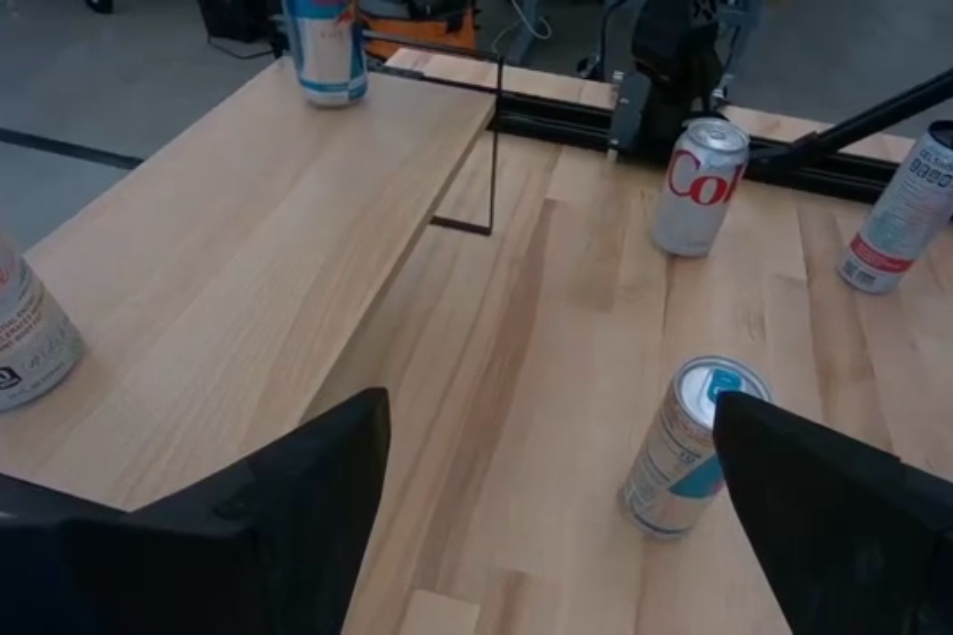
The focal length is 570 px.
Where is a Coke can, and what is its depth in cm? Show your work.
Pixel: (713, 143)
Opposite edges: (674, 252), (723, 120)
Size in pixels = sqrt((723 - 674)**2 + (252 - 120)**2) = 141 px
Actual size ~ 12.9 cm
Distance = focal length * actual size / size in pixels = 570 * 12.9 / 141 = 52.1 cm
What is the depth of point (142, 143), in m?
2.097
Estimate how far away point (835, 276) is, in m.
0.577
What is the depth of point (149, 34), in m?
2.719
